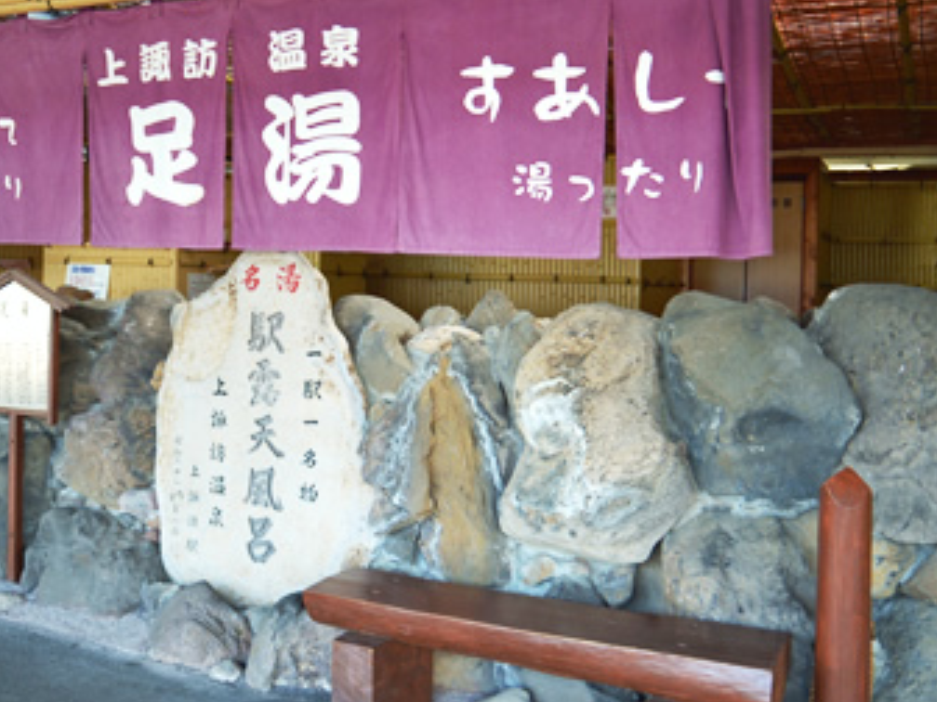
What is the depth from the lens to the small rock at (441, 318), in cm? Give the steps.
Edge pixels: (419, 320), (462, 315)
Physical span across the line of sight: about 26.5 cm
Apparent span = sqrt((462 - 419)^2 + (320 - 315)^2) = 43 px
Focal length: about 1020 px
Depth = focal length * physical span / apparent span = 1020 * 26.5 / 43 = 628.6 cm
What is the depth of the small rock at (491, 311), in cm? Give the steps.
Edge pixels: (470, 328), (505, 294)
Physical span across the line of sight: about 28.9 cm
Apparent span = sqrt((505 - 470)^2 + (328 - 294)^2) = 49 px
Depth = focal length * physical span / apparent span = 1020 * 28.9 / 49 = 601.6 cm
